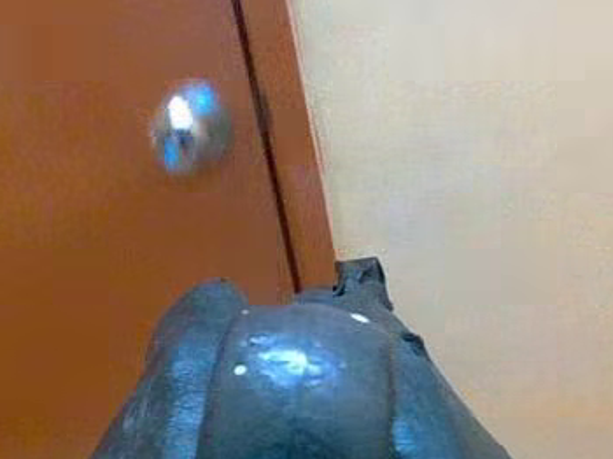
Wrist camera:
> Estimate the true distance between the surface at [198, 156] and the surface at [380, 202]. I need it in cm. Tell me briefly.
14.9 cm
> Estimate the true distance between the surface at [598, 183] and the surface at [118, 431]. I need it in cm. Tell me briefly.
52.9 cm
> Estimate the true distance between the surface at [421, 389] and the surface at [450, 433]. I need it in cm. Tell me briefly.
0.5 cm
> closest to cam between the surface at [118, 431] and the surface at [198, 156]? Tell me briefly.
The surface at [118, 431] sits closer.
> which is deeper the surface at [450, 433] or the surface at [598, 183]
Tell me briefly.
The surface at [598, 183] is farther.
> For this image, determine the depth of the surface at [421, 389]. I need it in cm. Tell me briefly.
6.9 cm from the camera.
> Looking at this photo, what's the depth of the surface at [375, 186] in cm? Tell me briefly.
I'd estimate 57.3 cm.
